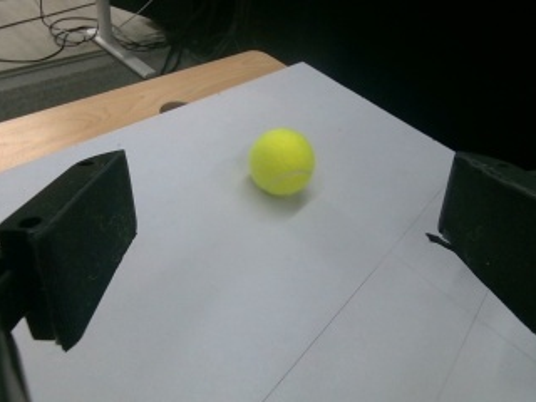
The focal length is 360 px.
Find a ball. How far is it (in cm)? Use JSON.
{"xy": [283, 163], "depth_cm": 33.9}
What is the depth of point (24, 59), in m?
1.662
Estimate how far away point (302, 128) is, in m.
0.483
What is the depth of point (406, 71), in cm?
109.9
